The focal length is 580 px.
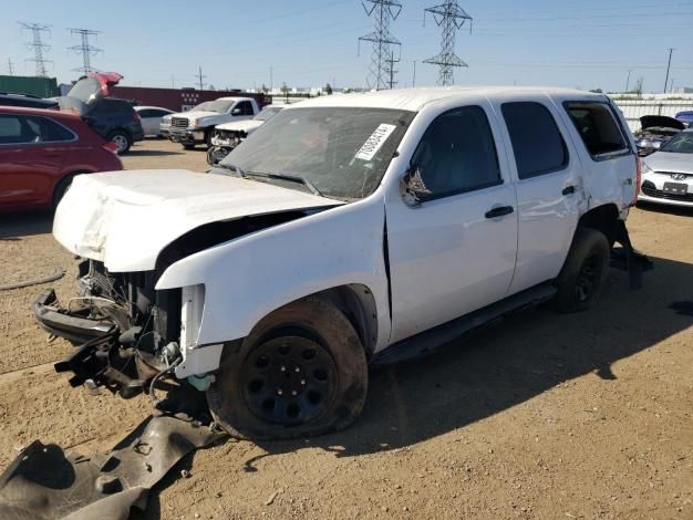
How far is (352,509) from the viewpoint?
274 cm

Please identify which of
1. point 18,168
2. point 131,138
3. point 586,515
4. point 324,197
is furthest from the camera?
point 131,138

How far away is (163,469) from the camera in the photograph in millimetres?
2854

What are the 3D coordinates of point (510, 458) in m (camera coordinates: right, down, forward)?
(0.90, 1.09, 3.17)

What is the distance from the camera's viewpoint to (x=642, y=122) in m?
15.6

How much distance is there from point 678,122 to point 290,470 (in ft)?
51.0

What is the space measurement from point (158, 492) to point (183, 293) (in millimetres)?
968

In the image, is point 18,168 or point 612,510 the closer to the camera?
point 612,510

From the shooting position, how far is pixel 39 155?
844 cm

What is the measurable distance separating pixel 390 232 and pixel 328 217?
16.1 inches

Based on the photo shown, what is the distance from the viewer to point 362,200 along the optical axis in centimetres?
328

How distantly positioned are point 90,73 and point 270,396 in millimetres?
10778

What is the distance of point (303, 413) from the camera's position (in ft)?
10.6

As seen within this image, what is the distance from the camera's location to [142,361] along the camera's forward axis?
2975 millimetres

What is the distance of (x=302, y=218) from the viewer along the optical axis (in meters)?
3.05

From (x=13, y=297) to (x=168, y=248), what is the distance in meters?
3.27

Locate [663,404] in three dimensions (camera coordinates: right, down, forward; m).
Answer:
(2.09, 0.95, 3.83)

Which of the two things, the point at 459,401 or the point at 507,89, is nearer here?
the point at 459,401

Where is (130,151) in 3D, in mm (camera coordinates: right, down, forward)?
(-7670, -3865, 20471)

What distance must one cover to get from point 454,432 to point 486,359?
111 centimetres

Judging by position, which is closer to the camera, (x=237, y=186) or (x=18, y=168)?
(x=237, y=186)

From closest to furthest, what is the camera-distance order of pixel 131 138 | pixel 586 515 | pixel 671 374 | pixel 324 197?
pixel 586 515, pixel 324 197, pixel 671 374, pixel 131 138

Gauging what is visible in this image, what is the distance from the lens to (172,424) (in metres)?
3.14
